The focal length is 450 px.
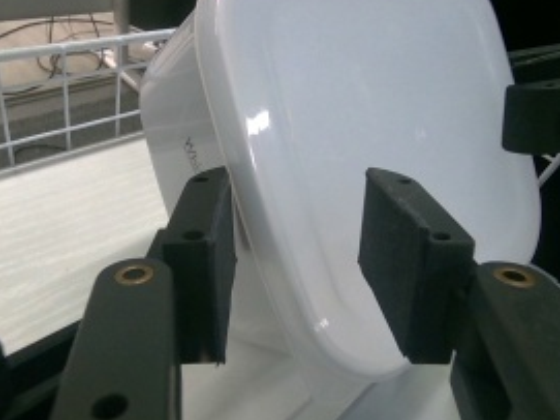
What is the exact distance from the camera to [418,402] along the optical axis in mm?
384

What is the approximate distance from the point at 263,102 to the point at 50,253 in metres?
0.32

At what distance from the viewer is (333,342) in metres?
0.15

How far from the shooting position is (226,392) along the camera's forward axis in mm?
331

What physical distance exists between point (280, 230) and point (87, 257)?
30.6 cm

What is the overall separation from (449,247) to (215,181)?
0.07 m

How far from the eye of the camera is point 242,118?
14.1 centimetres

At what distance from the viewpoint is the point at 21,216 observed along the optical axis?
1.340 feet

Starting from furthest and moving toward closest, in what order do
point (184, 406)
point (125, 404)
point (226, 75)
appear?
point (184, 406), point (226, 75), point (125, 404)

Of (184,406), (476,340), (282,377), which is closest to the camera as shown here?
(476,340)

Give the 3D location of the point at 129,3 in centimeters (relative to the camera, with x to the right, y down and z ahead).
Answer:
(-48.4, -66.2, 143.0)

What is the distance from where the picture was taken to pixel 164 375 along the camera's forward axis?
0.06 meters

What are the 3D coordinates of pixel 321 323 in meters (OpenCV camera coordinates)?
(0.014, 0.038, 0.150)

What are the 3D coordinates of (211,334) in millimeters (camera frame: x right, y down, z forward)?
(-14, 25, 90)

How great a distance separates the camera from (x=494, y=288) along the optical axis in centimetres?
7.5

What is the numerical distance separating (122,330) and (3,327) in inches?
13.15

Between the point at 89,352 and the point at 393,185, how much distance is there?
0.08m

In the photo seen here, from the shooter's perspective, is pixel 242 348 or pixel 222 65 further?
pixel 242 348

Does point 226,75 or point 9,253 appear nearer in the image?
point 226,75

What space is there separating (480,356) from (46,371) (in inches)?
2.89

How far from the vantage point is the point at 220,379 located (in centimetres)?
33.7

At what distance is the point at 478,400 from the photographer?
7.6 cm

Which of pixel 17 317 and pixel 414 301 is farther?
pixel 17 317
